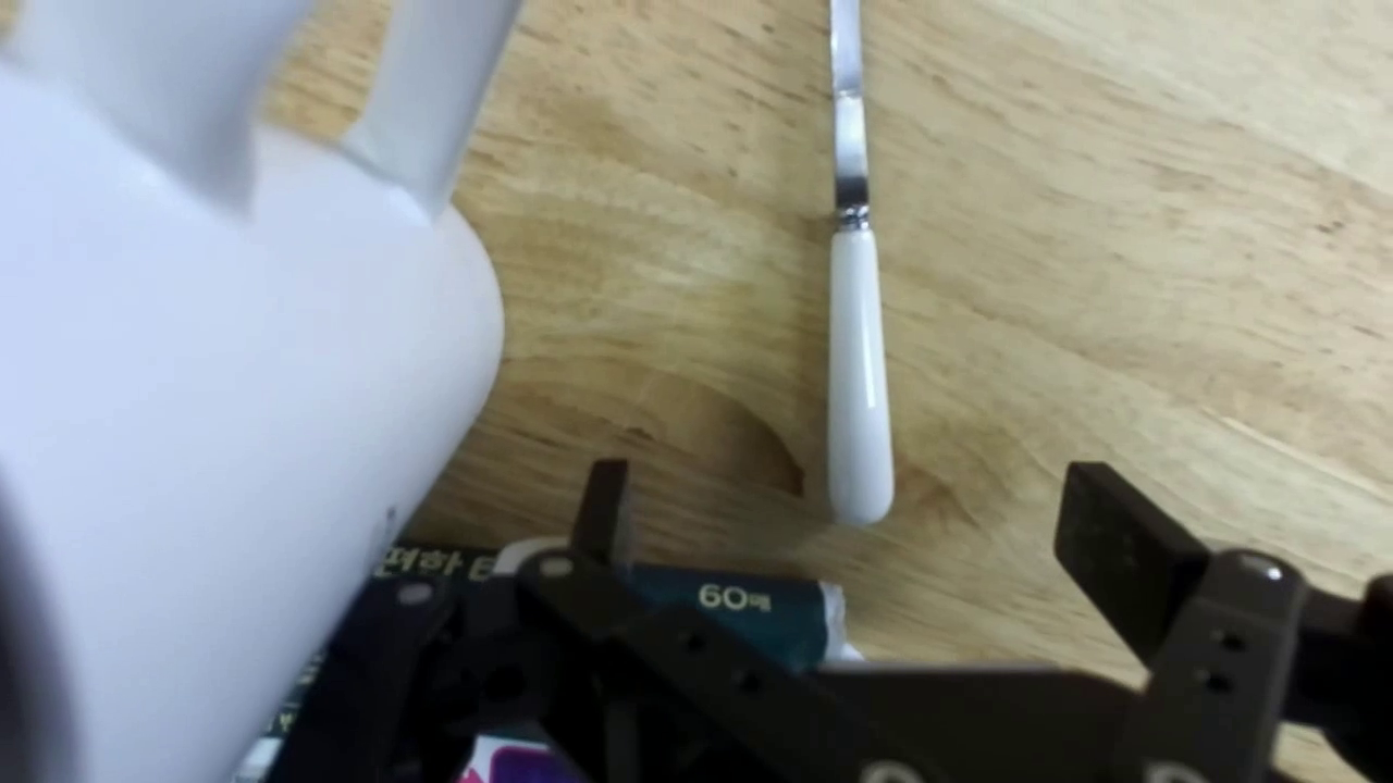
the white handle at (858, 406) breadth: 1.1 centimeters
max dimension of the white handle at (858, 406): 6.1 centimeters
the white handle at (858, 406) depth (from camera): 16.3 centimeters
